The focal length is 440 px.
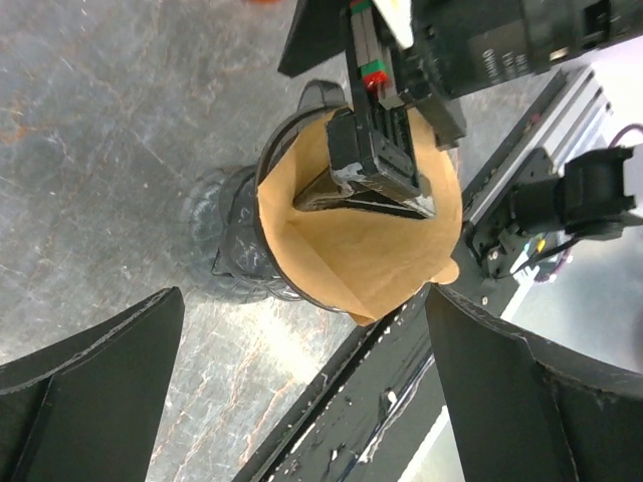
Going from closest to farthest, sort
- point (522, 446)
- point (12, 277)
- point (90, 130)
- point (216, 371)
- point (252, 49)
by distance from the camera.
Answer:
1. point (522, 446)
2. point (12, 277)
3. point (90, 130)
4. point (216, 371)
5. point (252, 49)

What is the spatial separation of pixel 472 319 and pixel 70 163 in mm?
300

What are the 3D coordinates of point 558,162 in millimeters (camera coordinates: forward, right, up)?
(612, 329, 110)

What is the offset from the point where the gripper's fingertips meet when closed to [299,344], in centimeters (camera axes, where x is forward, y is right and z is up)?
(23.6, -1.4, -7.3)

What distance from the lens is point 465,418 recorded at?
0.115 meters

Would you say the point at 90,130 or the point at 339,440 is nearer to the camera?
the point at 90,130

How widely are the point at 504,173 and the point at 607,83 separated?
30.2cm

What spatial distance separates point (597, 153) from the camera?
0.435m

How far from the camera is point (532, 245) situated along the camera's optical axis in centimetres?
55.3

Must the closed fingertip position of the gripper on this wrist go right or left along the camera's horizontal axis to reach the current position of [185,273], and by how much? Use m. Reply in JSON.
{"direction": "left", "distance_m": 0.101}

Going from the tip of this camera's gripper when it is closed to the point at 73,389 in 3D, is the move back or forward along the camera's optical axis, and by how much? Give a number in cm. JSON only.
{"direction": "back", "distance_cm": 7.1}

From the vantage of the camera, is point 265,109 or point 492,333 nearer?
point 492,333

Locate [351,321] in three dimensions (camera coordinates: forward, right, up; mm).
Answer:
(415, 28, -77)

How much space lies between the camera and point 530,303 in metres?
0.553

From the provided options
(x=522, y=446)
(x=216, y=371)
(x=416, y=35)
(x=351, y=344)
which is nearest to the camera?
(x=522, y=446)

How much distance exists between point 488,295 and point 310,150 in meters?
0.374

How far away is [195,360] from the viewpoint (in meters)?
0.337

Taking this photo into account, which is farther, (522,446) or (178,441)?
(178,441)

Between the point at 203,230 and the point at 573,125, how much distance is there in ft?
1.871

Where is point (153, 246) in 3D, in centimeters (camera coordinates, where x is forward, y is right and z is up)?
(32.8, -12.9, -0.4)

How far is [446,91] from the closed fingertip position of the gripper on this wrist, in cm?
10.1

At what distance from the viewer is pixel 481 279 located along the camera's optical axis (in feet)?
1.662

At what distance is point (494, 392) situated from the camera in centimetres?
9.8

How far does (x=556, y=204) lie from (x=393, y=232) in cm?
34.2

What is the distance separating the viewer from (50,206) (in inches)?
11.60

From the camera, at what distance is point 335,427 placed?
15.55 inches
